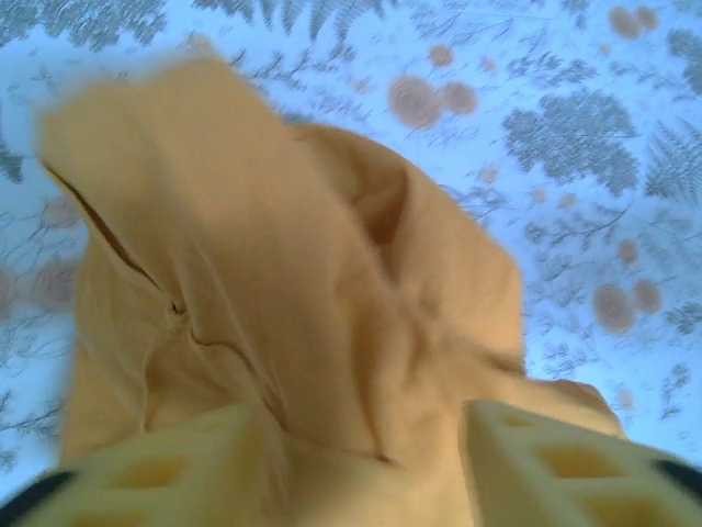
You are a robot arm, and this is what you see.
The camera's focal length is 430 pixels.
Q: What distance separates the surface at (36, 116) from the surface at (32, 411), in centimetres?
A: 15.5 centimetres.
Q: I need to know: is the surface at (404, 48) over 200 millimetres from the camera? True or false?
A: True.
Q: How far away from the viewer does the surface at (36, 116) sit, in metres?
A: 0.231 metres.
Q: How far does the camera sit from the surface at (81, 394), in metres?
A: 0.203 metres.
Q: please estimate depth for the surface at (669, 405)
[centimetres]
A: 32.0 centimetres.
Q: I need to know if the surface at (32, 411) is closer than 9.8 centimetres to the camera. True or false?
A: False.
